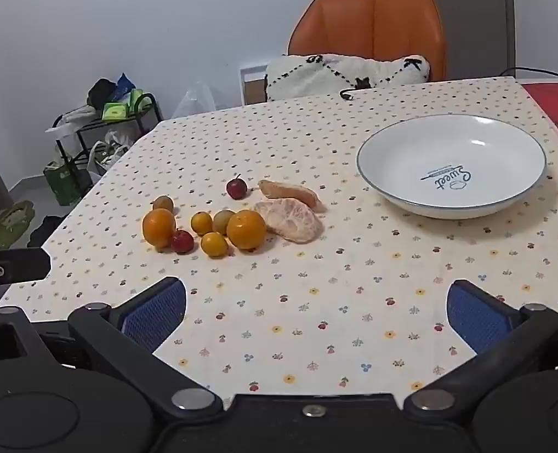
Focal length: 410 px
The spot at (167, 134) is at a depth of 0.75 m.
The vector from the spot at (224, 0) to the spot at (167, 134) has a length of 1.35 m.
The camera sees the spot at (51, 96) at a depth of 2.20 m.
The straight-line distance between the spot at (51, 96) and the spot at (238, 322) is 2.49 m.
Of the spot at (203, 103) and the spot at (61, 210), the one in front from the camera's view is the spot at (203, 103).
